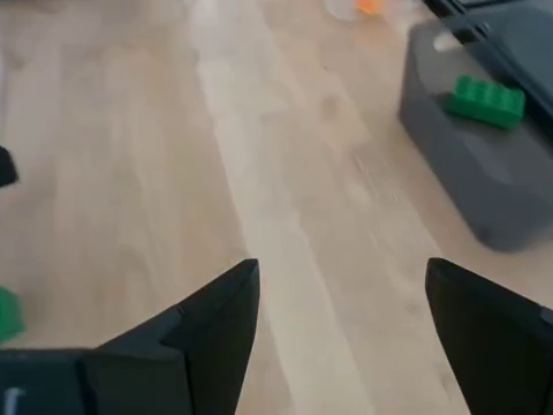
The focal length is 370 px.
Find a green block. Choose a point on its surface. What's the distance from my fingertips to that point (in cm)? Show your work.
Where the fingertips would meet: at (340, 273), depth ≈ 10.9 cm
Green block: at (484, 102), depth ≈ 33.6 cm
Forward = object depth - fingertip depth = 33.6 - 10.9 = 22.7 cm
Right of the fingertips ≈ 15.3 cm
Down from the fingertips ≈ -11.6 cm
Total distance = √(forward² + right² + down²) = √(22.7² + 15.3² + (-11.6)²) = 29.7 cm
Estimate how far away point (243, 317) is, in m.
0.087
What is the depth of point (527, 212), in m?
0.233
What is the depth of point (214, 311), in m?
0.072
